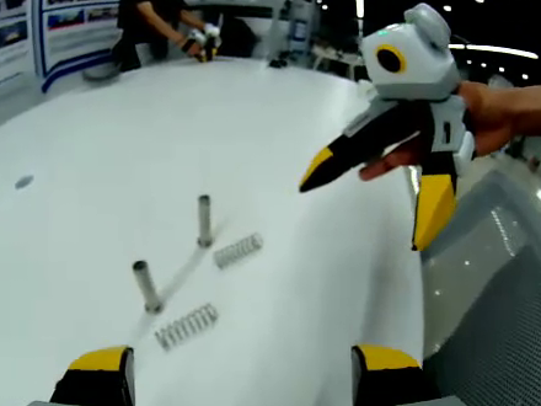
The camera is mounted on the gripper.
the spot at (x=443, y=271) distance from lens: 28 cm
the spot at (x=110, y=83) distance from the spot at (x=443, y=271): 117 cm
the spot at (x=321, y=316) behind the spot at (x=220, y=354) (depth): 4 cm
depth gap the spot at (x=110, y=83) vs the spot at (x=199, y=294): 62 cm
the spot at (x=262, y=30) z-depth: 207 cm
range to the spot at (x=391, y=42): 16 cm
